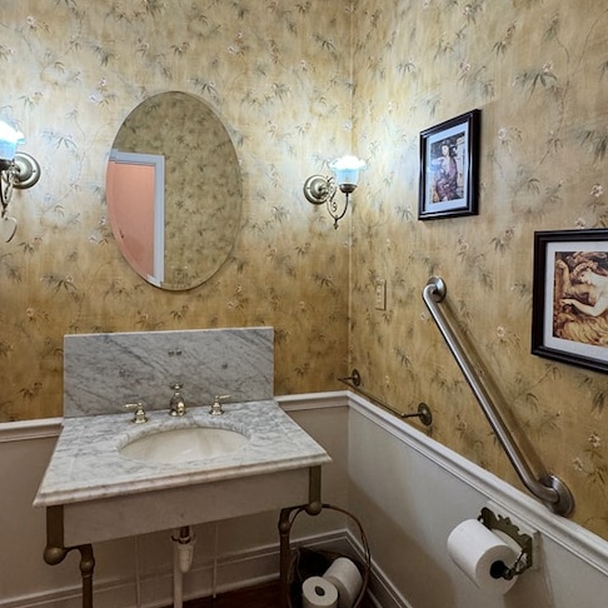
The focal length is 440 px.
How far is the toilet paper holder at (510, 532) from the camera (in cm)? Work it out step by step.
Opposite edges: (489, 508), (506, 580)
Actual size ≈ 18.8 cm
Apparent size = sqrt((506 - 489)^2 + (580 - 508)^2) = 74 px
Distance from the camera = focal length * actual size / apparent size = 440 * 18.8 / 74 = 111.8 cm
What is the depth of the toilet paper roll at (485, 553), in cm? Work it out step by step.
Opposite edges: (449, 533), (515, 580)
Actual size ≈ 20.2 cm
Apparent size = sqrt((515 - 449)^2 + (580 - 533)^2) = 81 px
Distance from the camera = focal length * actual size / apparent size = 440 * 20.2 / 81 = 109.7 cm
